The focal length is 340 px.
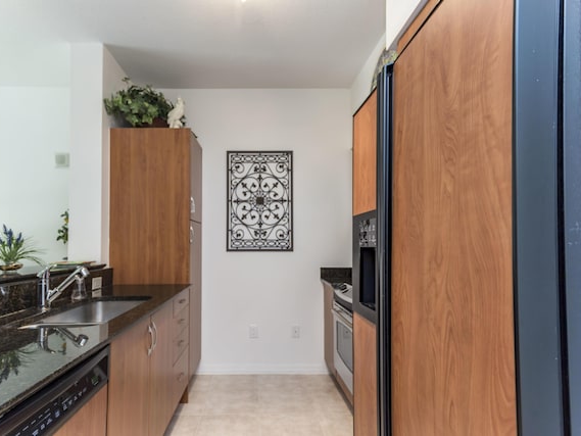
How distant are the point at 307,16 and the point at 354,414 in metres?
2.18

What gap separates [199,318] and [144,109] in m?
1.77

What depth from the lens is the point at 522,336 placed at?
1.44 ft

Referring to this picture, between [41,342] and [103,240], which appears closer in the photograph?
[41,342]

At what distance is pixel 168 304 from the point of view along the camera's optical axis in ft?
6.47

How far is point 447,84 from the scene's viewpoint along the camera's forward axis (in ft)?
2.09

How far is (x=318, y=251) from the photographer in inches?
123

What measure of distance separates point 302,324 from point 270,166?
148cm

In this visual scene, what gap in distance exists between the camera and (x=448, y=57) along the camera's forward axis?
631 mm

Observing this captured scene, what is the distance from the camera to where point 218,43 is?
2.34m

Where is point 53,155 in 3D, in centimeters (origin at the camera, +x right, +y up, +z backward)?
(-204, 54, -282)

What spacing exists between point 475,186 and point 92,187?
8.09 feet

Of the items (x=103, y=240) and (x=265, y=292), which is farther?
(x=265, y=292)

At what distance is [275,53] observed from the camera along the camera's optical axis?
2.51 m

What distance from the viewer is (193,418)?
89.5 inches

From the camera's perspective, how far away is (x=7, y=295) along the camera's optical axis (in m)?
1.47

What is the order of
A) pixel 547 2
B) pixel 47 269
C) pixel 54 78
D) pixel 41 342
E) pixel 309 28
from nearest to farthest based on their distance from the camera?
pixel 547 2
pixel 41 342
pixel 47 269
pixel 309 28
pixel 54 78

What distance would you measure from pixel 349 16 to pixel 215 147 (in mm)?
1572

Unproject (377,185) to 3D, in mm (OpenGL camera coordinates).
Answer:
(247, 93, -968)

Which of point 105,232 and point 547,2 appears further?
point 105,232

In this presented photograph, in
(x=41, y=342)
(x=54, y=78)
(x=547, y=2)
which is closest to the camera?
(x=547, y=2)

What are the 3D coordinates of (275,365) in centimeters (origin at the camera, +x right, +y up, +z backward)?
(-14, -133, -304)

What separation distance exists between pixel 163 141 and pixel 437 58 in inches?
86.0
